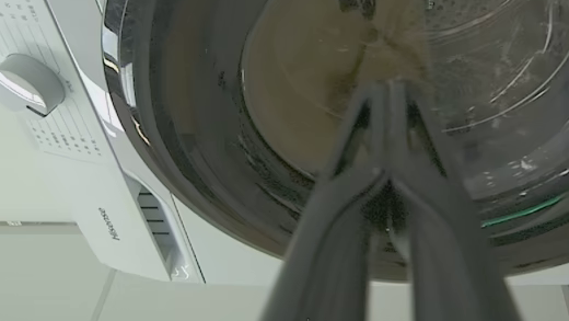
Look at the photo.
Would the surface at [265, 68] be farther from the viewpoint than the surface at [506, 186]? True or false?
False.
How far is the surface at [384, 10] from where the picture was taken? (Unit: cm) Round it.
Around 43 centimeters.
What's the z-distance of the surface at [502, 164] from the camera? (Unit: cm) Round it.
Around 53 centimeters.
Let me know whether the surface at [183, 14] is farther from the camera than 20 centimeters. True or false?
True.
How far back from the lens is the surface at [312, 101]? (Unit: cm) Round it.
Around 49 centimeters.
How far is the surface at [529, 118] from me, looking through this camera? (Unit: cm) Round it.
Around 50 centimeters.
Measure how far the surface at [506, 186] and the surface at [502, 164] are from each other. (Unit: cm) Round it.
Around 2 centimeters.
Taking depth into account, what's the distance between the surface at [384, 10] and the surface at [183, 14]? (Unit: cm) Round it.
Around 16 centimeters.
